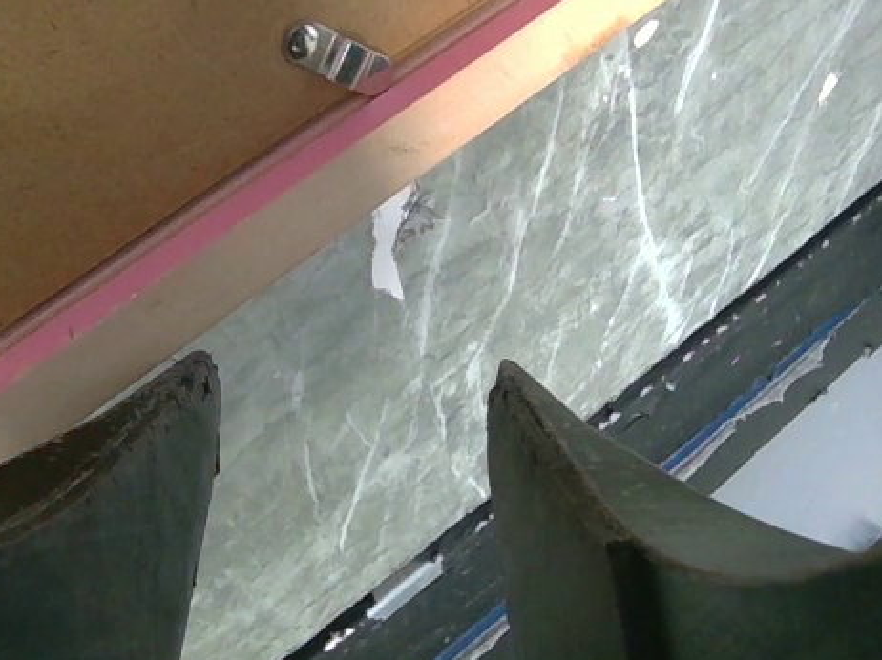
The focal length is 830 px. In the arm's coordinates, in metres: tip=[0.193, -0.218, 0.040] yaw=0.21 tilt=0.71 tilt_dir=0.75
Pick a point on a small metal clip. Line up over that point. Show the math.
Small metal clip: at (319, 50)
Spot straight below the gripper: (264, 292)
Offset right in the image: about 0.007 m
Offset up in the image: about 0.053 m
Image right, in the arm's axes = (cos(yaw), sin(yaw)) = (cos(0.21), sin(0.21)) = (0.978, 0.208)
Image up, in the arm's axes = (-sin(yaw), cos(yaw)) = (-0.208, 0.978)
Move = offset right * image right + offset up * image up = 0.007 * (0.978, 0.208) + 0.053 * (-0.208, 0.978) = (-0.004, 0.053) m
Target = tip + move = (0.193, -0.218) + (-0.004, 0.053) = (0.189, -0.165) m
Distance to move = sqrt((-0.004)^2 + 0.053^2) = 0.053 m
Lined up before moving (within 0.02 m)? 0.053 >= 0.02, so no
